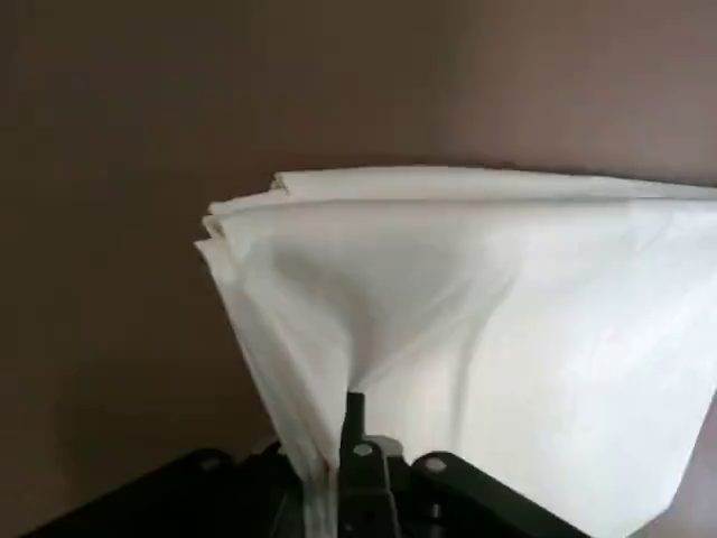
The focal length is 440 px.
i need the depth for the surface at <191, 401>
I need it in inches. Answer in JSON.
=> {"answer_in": 5.5}
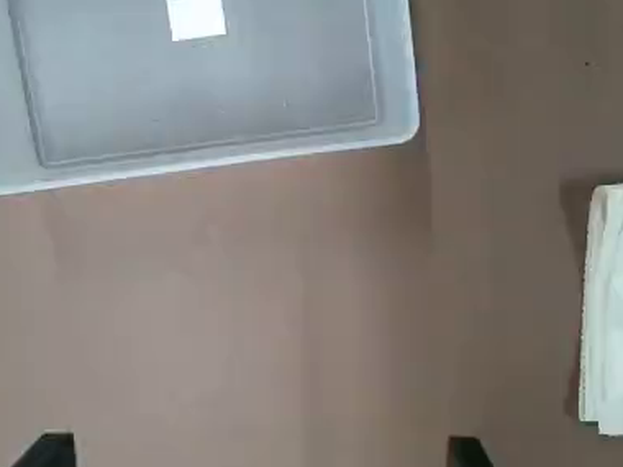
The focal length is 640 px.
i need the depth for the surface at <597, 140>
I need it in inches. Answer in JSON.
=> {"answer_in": 21.6}
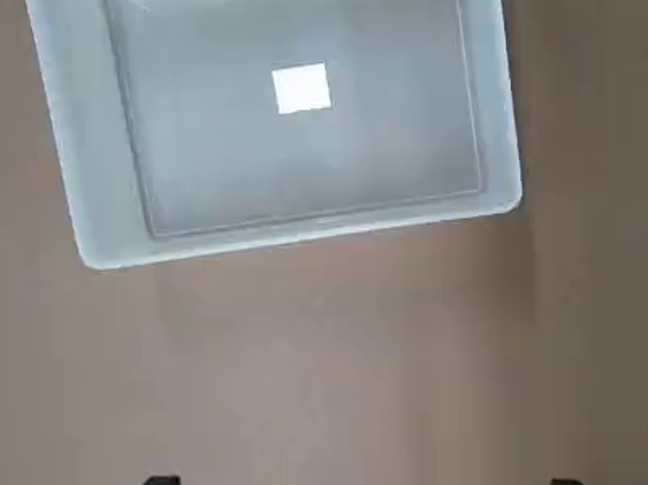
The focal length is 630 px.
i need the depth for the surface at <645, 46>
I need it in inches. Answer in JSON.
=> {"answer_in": 20.0}
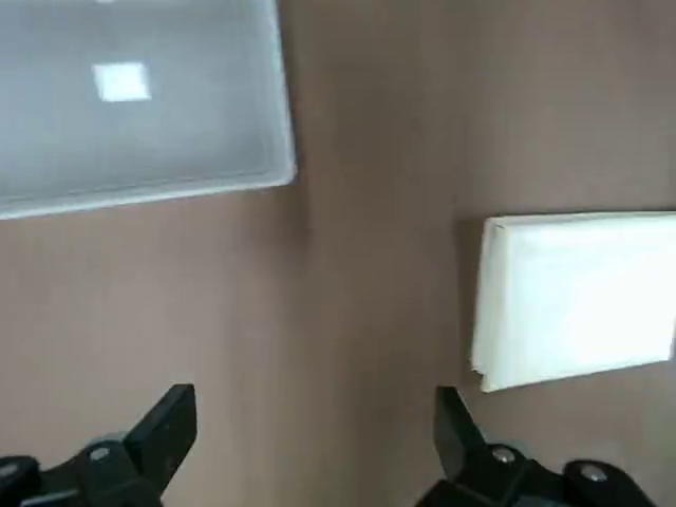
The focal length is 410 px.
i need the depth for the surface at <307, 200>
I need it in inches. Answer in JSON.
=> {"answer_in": 19.2}
